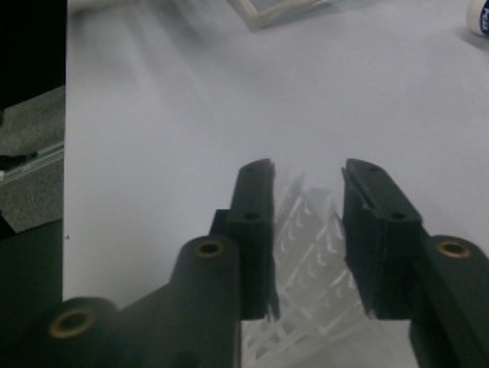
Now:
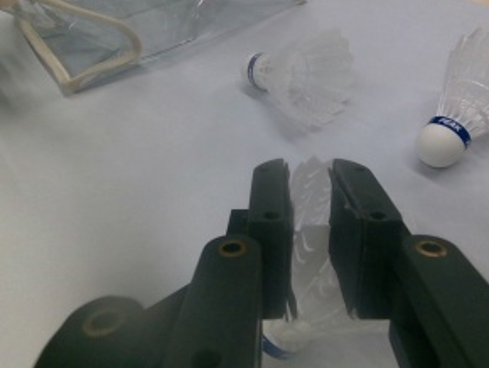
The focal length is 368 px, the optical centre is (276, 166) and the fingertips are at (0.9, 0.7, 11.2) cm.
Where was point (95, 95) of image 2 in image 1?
[283, 32]
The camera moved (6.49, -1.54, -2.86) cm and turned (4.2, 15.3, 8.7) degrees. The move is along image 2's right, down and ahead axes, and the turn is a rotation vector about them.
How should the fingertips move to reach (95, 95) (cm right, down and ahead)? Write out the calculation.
In image 1: (283, 32)
Lens distortion: small
Corrected for the turn = (283, 32) rotated by (-4.2, -15.3, -8.7) degrees = (165, 65)
Shift in x = 165 − 95 = 70 px
Pixels from centre = 165 − 276 = -111 px
Depth = (focal length × move right − pixels from centre × move ahead) / shift = (368 × 6.49 − (-111) × (-2.86)) / 70 = (2388.32 − 317.46) / 70 = 2070.86 / 70 = 29.6 cm
Right of the camera ≈ -14.7 cm
Down from the camera ≈ -5.8 cm
From the fingertips = (right, down, depth) − fingertips = (-14.7, -5.8, 29.6) − (0.9, 0.7, 11.2) = (-15.6, -6.5, 18.4) cm
Between the fingers? no
